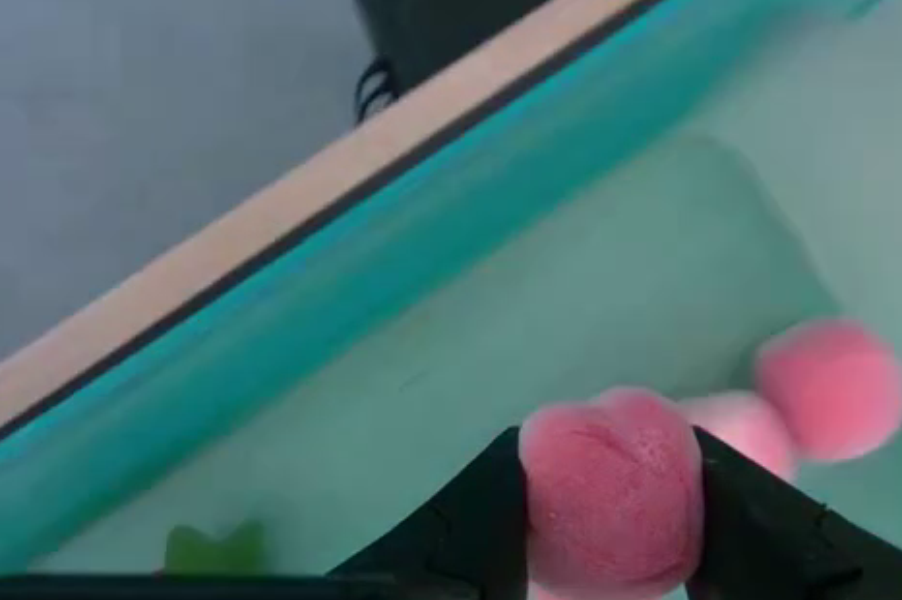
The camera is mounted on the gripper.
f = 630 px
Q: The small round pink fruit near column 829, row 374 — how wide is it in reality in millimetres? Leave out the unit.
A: 27
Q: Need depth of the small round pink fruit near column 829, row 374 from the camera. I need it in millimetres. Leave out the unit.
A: 135
